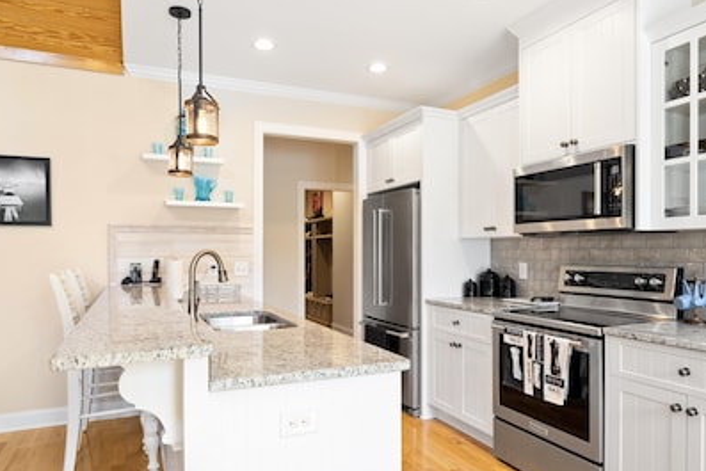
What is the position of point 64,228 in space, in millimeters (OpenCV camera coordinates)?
(-2035, -45, 3546)

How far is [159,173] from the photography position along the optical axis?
382 centimetres

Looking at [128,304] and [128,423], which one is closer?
[128,304]

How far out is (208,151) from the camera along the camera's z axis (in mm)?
3939

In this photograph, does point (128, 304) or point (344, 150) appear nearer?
point (128, 304)

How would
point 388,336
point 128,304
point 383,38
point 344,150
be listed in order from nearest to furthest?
point 128,304 → point 383,38 → point 388,336 → point 344,150

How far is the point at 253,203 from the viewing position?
4.10 m

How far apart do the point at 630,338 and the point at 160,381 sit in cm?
191

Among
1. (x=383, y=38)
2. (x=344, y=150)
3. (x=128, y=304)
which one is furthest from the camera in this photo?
(x=344, y=150)

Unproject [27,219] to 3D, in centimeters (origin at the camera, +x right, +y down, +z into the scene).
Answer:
(-223, -10, 345)

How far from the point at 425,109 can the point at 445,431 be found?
2.27 metres

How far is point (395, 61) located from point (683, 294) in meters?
2.33

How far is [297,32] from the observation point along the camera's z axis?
3.18 m

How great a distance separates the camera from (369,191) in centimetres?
442

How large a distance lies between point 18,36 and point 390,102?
2859 mm

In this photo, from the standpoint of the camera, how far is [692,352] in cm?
192

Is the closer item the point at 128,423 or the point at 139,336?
the point at 139,336

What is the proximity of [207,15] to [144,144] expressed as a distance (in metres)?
1.25

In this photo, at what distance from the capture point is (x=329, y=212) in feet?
25.4

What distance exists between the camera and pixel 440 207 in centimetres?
373

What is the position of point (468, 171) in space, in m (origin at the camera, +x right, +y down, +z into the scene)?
(0.85, -0.46, 3.74)

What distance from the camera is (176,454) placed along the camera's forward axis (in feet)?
5.65

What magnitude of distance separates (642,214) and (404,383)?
2.08m
